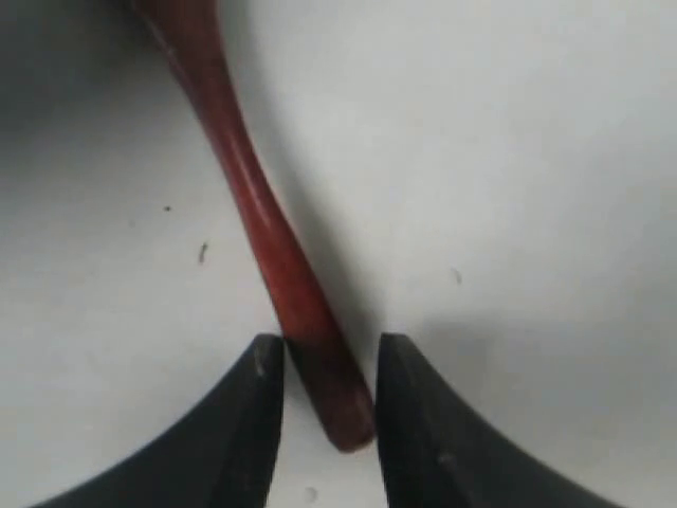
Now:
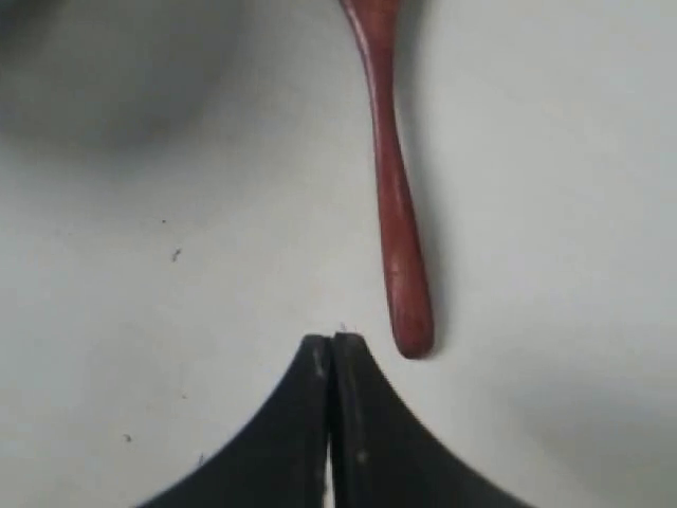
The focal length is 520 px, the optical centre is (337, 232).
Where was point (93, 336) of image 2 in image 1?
[110, 404]
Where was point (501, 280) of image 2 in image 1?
[629, 155]
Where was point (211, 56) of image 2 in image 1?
out of view
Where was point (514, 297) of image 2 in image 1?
[645, 171]
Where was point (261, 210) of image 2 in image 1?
[311, 149]
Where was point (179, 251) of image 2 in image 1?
[205, 244]
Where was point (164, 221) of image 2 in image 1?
[169, 208]
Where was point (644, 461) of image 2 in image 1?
out of view
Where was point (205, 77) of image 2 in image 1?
out of view
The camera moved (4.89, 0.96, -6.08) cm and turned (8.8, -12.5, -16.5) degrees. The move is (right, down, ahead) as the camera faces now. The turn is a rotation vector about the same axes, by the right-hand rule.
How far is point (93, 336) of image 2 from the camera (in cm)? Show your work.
Match in image 1: (110, 404)
Lens distortion: small
With the camera's turn undone = (110, 404) rotated by (-8.8, 12.5, 16.5) degrees = (177, 424)
Shift in y = 424 - 336 = 88 px
Pixels from centre = 424 - 232 = 192 px
Depth = (focal length * move down - pixels from centre * move ahead) / shift = (520 * 0.96 - 192 * (-6.08)) / 88 = (499.2 - (-1167.36)) / 88 = 1666.56 / 88 = 18.9 cm
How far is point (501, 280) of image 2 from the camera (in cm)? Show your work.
Match in image 1: (629, 155)
Lens distortion: small
With the camera's turn undone = (629, 155) rotated by (-8.8, 12.5, 16.5) degrees = (802, 347)
Shift in x = 802 - 501 = 301 px
Pixels from centre = 802 - 337 = 465 px
Depth = (focal length * move right - pixels from centre * move ahead) / shift = (520 * 4.89 - 465 * (-6.08)) / 301 = (2542.8 - (-2827.2)) / 301 = 5370 / 301 = 17.8 cm
